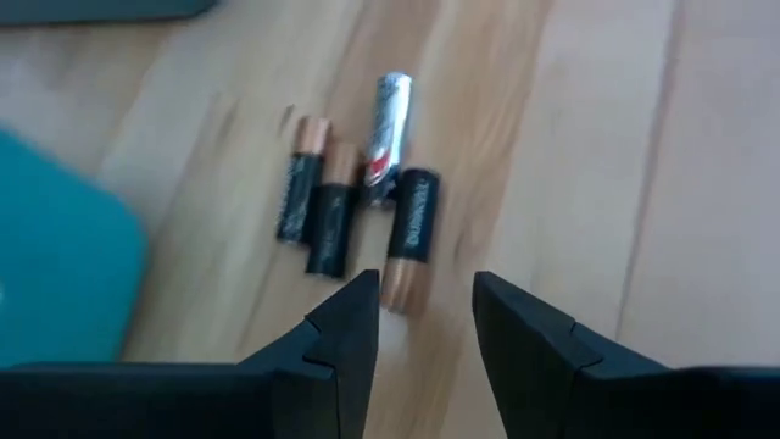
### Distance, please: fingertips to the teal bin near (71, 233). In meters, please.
0.12 meters

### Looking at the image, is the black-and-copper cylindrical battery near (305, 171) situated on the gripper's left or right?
left

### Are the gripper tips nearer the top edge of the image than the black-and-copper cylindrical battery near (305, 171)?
no

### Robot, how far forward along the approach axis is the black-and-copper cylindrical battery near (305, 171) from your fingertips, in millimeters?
45 millimeters

